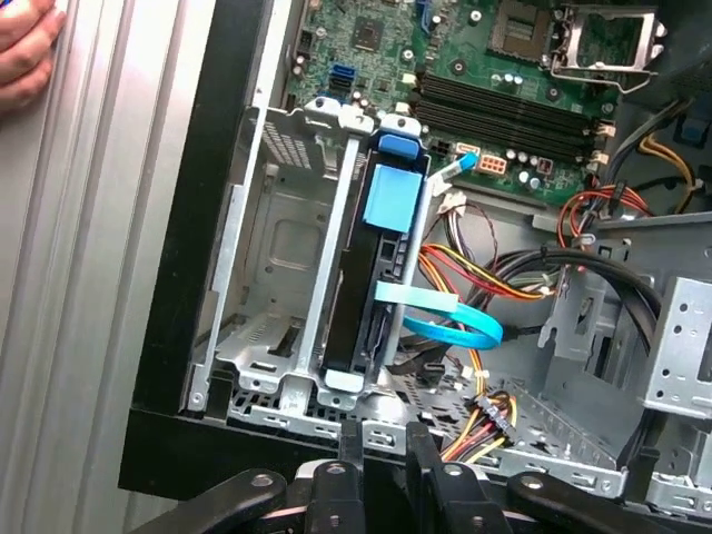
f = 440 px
Query: What's the camera's distance to the point at (180,183)? Use cm.
Result: 17 cm.
Query: If I'm looking through this camera, how far away is the point at (354,122)? Use cm.
Result: 19 cm.
Query: What's the z-distance of the point at (80,269) from the camera? Use cm.
Result: 35 cm.
Query: Which one is deeper in the image, the point at (149,266) or the point at (706,266)?
Result: The point at (149,266).
Query: Which of the point at (670,295) and the point at (484,353) is at the front, depth-wise?
Result: The point at (670,295).
